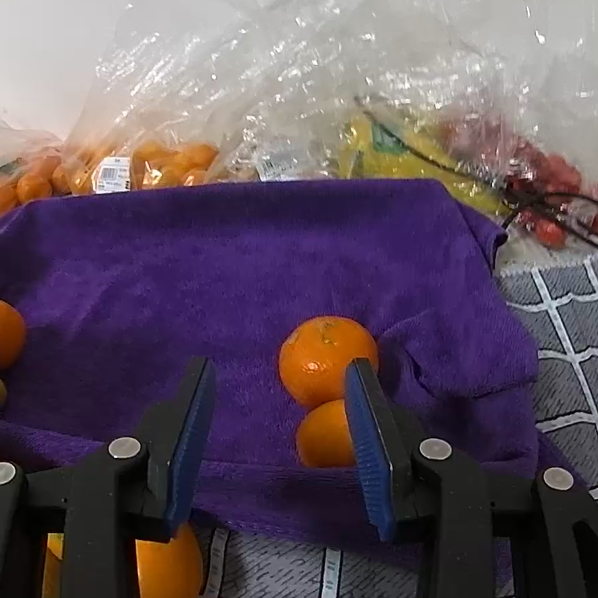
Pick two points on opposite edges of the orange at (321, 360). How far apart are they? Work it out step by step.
True size: about 4.1 cm
Endpoints: (287, 391), (362, 325)
Size in the image = sqrt((362 - 287)^2 + (391 - 325)^2) = 100 px
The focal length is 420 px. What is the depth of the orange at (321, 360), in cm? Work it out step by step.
Distance = focal length * true size / size in the image = 420 * 4.1 / 100 = 17.2 cm
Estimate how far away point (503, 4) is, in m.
0.20
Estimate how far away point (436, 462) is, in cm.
7.3
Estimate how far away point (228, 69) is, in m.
0.34
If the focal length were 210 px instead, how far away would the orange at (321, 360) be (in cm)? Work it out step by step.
Distance = focal length * true size / size in the image = 210 * 4.1 / 100 = 8.6 cm
